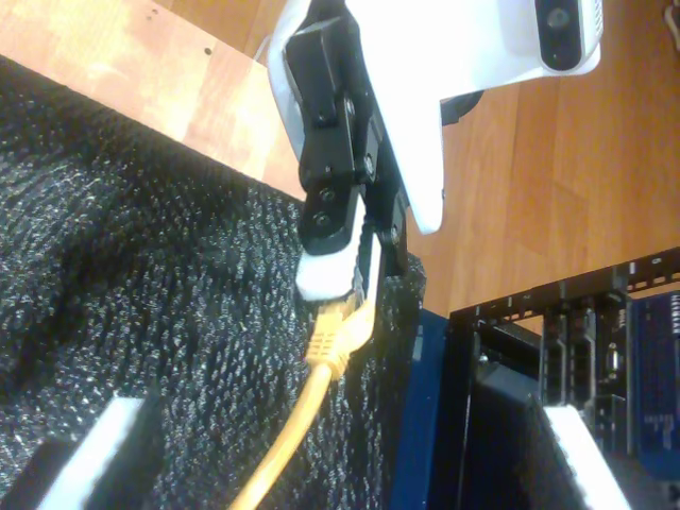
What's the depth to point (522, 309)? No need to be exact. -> about 0.63 m
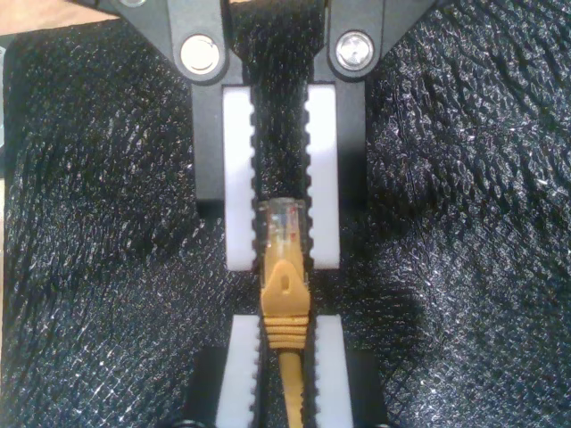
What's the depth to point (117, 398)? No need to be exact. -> about 0.38 m
